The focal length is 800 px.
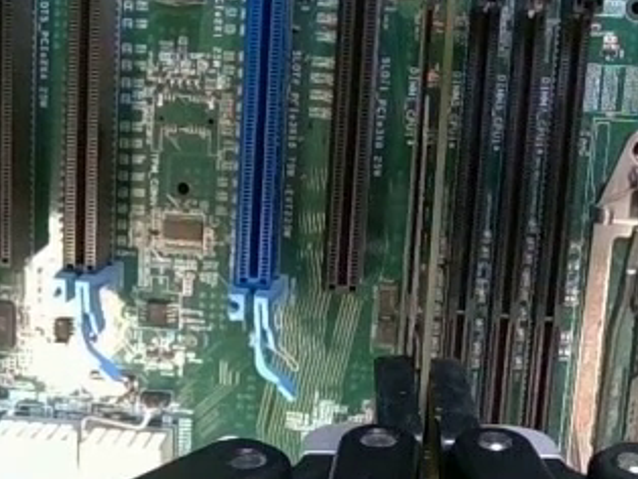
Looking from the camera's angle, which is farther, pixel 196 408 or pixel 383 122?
pixel 196 408

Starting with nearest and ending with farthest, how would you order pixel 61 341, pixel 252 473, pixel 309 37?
pixel 252 473 → pixel 309 37 → pixel 61 341

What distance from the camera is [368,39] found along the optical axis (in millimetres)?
178

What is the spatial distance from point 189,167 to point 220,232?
1.7cm

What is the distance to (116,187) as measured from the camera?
19.7 centimetres

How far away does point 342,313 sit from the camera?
199 mm

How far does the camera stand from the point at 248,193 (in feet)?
0.607

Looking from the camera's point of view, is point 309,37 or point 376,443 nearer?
point 376,443

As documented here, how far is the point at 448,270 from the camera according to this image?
0.629 ft

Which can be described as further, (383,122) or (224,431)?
(224,431)

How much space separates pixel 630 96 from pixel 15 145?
0.144m

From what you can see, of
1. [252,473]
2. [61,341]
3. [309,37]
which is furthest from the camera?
[61,341]

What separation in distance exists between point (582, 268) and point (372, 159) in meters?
0.056

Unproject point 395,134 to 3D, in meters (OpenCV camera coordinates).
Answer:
(0.018, -0.025, 0.187)

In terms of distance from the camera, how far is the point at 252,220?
0.186 metres

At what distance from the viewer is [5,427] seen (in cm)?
20.7

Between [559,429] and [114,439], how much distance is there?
110 mm

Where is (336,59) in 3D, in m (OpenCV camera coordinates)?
(0.004, -0.041, 0.180)

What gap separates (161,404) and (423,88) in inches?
4.04

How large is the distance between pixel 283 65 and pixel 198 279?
0.187ft

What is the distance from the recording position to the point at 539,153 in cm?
18.4

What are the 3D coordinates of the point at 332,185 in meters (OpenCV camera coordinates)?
(0.003, -0.013, 0.183)

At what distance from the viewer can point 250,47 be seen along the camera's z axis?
0.178 meters
